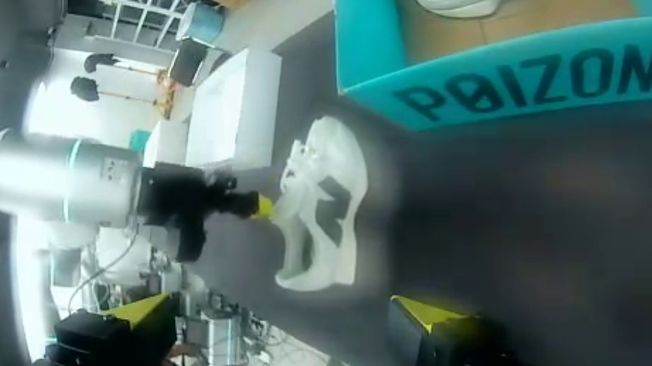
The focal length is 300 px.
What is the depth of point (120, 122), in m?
4.078
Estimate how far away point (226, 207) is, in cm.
38.5
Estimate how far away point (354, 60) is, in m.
0.332
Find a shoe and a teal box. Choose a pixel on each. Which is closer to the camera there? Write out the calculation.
Shoe: at (324, 178), depth ≈ 45.9 cm
Teal box: at (502, 93), depth ≈ 23.5 cm
Depths: 23.5 < 45.9
Answer: teal box
